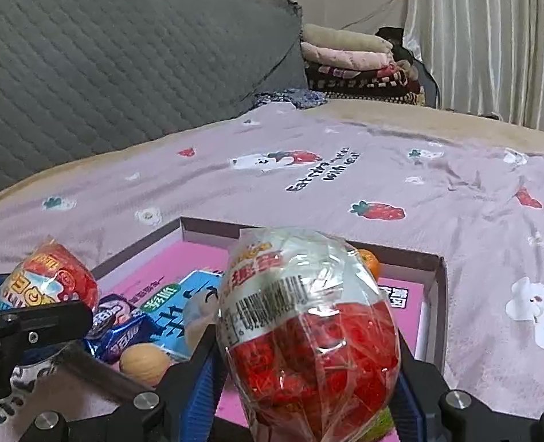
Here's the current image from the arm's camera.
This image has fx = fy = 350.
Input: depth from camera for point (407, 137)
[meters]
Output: Close to 0.823 meters.
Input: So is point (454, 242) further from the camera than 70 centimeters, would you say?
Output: no
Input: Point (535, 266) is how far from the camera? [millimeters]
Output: Close to 316 millimeters.
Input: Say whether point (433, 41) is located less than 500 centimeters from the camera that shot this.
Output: yes
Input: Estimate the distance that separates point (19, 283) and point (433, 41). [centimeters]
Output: I get 277.1 centimeters.
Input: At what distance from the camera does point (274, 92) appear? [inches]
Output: I'd say 62.4 inches.
